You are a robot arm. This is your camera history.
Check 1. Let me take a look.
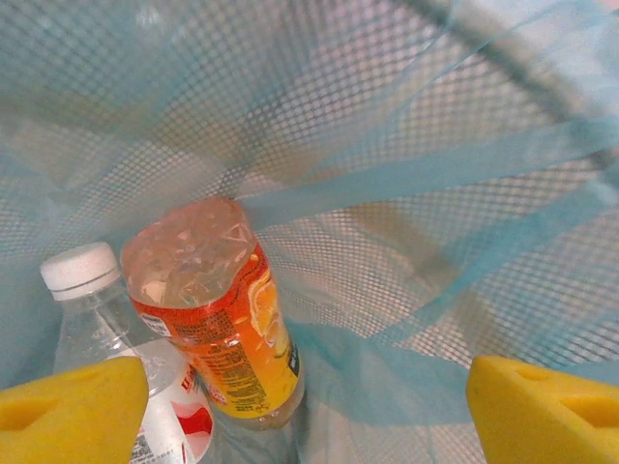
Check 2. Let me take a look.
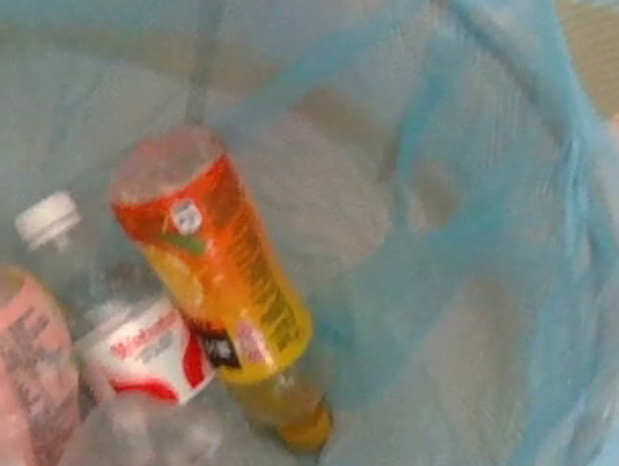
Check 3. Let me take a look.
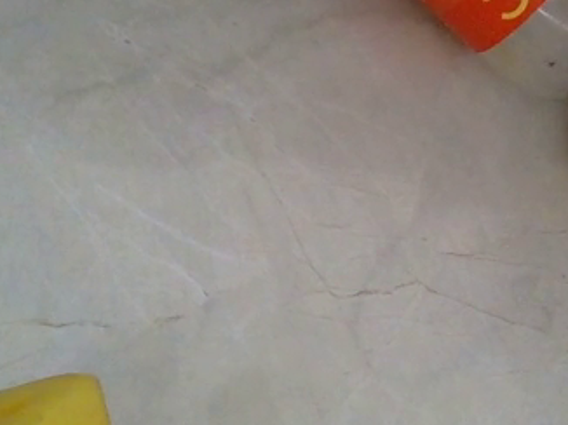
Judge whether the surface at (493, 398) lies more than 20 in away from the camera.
No
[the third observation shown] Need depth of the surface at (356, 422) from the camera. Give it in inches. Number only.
10.1
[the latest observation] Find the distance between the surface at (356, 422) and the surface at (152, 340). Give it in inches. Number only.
3.1
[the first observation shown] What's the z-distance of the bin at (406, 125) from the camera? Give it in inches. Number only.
4.5
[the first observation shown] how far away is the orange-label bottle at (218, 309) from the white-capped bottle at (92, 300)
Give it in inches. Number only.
3.1
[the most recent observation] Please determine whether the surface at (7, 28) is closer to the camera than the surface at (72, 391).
No
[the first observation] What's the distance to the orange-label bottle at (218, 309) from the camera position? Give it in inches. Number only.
5.9
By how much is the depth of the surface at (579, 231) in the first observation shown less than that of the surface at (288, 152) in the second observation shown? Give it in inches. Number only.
10.7
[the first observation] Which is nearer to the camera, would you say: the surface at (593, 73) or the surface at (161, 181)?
surface at (593, 73)
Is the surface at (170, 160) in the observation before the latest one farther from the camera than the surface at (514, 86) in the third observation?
Yes
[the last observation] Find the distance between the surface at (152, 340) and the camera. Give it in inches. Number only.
9.8
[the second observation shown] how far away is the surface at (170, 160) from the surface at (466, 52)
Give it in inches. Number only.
5.8
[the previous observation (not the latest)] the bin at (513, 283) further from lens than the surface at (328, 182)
No
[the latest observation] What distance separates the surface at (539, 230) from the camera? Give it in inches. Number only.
11.3
